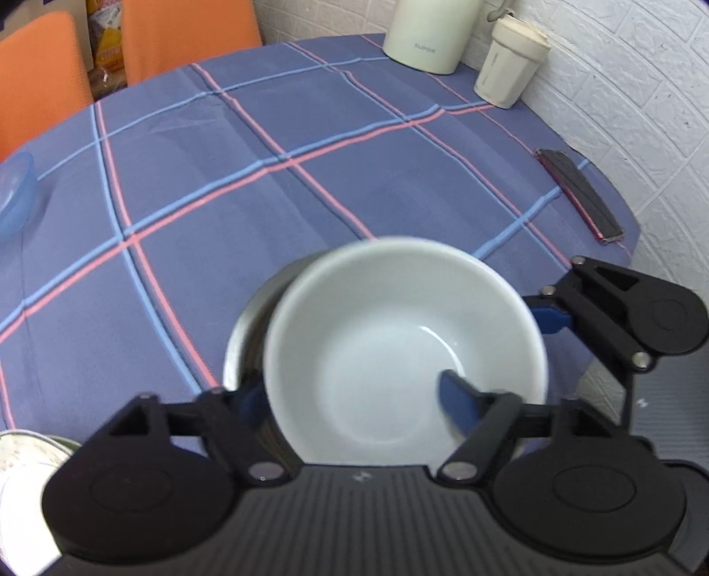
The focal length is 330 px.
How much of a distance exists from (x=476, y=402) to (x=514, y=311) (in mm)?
48

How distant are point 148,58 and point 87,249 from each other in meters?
0.688

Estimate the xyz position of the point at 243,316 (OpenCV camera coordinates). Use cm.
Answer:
(-5.7, 1.0, 14.6)

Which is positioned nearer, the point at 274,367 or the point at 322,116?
the point at 274,367

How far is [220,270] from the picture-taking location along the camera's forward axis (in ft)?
0.660

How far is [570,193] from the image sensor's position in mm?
336

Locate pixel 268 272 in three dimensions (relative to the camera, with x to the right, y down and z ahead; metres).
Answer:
(-0.063, -0.015, 0.207)

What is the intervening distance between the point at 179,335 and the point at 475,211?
0.839 ft

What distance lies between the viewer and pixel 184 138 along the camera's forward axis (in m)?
0.253

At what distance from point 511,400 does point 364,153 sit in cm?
25.8

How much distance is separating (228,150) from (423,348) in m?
0.236

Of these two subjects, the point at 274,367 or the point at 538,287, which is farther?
the point at 538,287

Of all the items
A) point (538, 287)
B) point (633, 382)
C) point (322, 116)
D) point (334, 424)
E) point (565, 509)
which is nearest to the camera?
point (565, 509)

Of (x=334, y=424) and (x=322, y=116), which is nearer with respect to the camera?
(x=334, y=424)

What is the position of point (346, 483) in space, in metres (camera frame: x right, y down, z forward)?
(-0.004, 0.037, 0.057)

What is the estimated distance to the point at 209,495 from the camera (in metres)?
0.049

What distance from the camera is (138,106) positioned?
266mm

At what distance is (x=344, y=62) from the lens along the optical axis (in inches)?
15.13

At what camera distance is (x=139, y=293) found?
0.591 feet

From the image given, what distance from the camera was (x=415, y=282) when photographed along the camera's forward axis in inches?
5.77

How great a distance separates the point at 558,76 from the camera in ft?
1.206

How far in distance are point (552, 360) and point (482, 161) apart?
0.719 ft

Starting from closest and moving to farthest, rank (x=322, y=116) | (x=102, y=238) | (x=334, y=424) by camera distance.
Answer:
(x=334, y=424)
(x=102, y=238)
(x=322, y=116)
